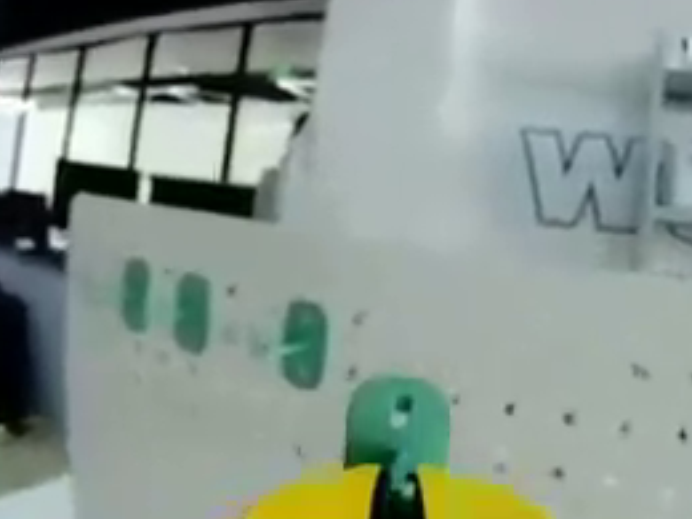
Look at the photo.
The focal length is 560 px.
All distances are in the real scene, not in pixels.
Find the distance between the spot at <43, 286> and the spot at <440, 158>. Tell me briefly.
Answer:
Straight-line distance, the spot at <43, 286> to the spot at <440, 158>: 1.90m.
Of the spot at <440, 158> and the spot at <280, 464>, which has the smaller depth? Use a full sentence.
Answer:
In the comparison between the spot at <440, 158> and the spot at <280, 464>, the closer to the camera is the spot at <280, 464>.
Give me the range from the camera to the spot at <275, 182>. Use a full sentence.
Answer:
The spot at <275, 182> has a depth from the camera of 2.78m.
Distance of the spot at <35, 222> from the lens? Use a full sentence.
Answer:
From where the picture was taken, the spot at <35, 222> is about 2.56m away.
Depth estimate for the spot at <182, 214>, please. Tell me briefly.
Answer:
Measured from the camera, the spot at <182, 214> is 0.32m away.
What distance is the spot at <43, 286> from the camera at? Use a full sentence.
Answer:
Relative to the camera, the spot at <43, 286> sits at a depth of 2.21m.
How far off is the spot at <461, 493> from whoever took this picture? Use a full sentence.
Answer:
Along the camera's viewing axis, the spot at <461, 493> is 0.10m out.
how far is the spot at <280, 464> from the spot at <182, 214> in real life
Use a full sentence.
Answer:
The distance of the spot at <182, 214> from the spot at <280, 464> is about 0.15m.
